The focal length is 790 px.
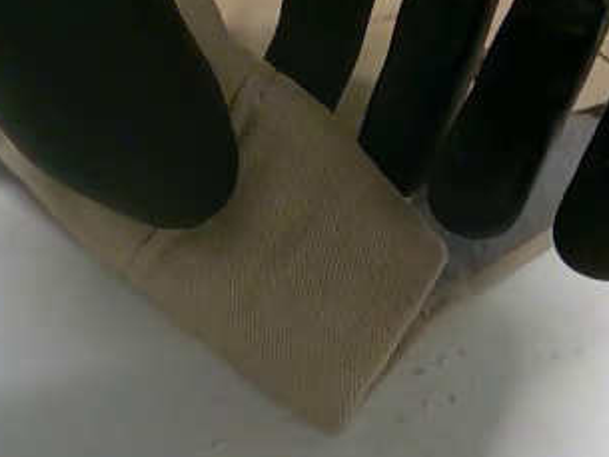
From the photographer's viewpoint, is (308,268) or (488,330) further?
(488,330)

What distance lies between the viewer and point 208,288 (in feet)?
0.417

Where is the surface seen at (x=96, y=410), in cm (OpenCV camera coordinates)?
(-2.9, 2.6, 11.2)

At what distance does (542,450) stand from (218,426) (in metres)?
0.064

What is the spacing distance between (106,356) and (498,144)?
2.63 inches

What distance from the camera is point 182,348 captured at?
0.409 ft

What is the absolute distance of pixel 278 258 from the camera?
126mm

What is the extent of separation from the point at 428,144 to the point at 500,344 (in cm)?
4.7

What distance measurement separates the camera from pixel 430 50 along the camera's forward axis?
0.138m

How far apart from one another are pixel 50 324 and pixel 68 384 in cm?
1.0

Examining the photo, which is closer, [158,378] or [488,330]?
[158,378]

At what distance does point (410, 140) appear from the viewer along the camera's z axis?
0.463 ft

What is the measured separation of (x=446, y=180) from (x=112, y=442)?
6.2 cm

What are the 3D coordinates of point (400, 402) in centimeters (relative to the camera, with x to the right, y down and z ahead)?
(1.7, 3.0, 13.6)

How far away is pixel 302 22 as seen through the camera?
0.499 ft

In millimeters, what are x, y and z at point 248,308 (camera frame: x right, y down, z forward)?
(-9, 13, 127)

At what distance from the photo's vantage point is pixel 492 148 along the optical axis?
4.68 inches

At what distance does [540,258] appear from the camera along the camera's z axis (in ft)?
0.625

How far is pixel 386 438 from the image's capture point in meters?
0.130
